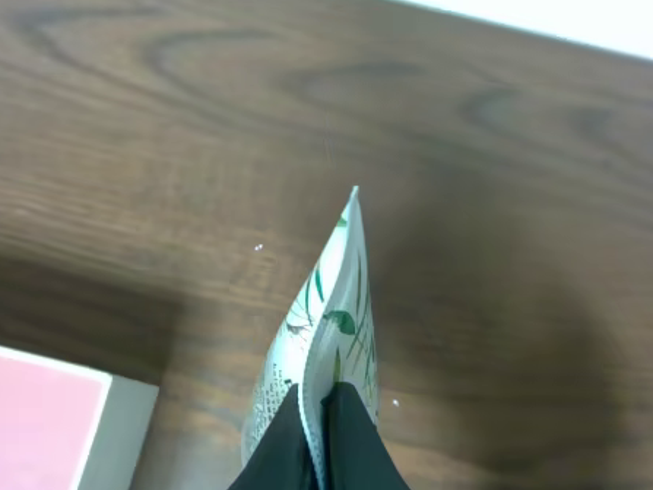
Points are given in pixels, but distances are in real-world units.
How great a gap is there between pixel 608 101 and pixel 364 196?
21.8cm

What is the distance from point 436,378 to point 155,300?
0.574 feet

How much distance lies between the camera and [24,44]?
0.330 m

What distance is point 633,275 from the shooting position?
32.6 cm

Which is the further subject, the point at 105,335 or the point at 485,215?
the point at 485,215

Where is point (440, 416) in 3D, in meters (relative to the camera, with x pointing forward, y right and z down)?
(0.279, 0.067, 0.101)

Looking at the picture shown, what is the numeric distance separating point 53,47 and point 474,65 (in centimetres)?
31.2

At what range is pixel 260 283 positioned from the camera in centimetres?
29.3

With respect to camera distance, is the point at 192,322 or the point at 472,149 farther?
the point at 472,149

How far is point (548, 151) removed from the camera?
1.156ft

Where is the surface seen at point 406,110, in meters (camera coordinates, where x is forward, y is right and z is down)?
(0.350, 0.059, -0.099)

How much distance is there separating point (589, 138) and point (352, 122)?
18.2cm

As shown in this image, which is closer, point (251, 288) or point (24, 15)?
point (251, 288)

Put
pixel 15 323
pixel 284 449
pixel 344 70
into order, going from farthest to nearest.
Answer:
1. pixel 344 70
2. pixel 15 323
3. pixel 284 449

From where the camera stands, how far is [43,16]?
0.339 m

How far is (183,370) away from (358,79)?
237 millimetres

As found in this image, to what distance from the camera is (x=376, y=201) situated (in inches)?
12.66

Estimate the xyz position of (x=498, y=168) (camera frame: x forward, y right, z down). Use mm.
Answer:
(342, 123, -54)

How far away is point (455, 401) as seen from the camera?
283mm

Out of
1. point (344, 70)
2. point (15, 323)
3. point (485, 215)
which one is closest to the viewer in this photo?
point (15, 323)

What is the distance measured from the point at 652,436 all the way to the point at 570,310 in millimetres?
87

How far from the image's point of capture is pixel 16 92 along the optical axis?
1.038 feet

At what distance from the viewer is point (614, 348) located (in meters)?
0.307
